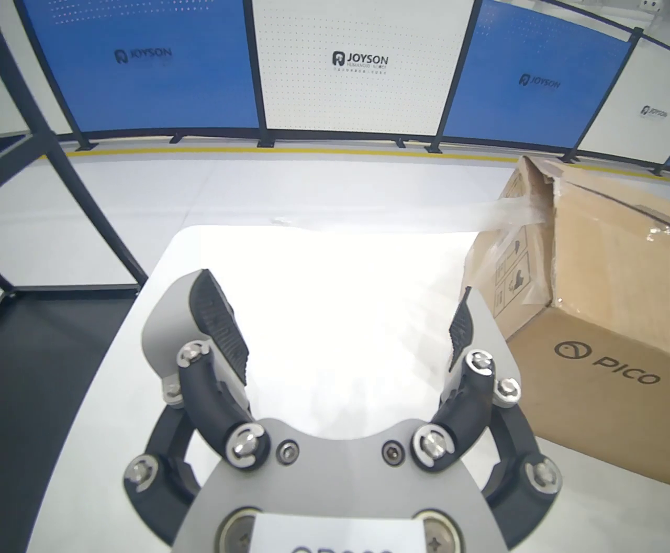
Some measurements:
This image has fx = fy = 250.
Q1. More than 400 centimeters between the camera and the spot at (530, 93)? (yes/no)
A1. no

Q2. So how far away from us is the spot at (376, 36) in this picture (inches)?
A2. 64.3 inches

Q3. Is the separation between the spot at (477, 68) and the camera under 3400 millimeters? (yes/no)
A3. yes

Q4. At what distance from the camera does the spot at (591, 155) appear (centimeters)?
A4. 242.7 centimeters

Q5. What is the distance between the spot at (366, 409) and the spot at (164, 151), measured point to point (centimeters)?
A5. 246.7 centimeters

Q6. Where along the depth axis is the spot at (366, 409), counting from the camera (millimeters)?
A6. 241 millimeters

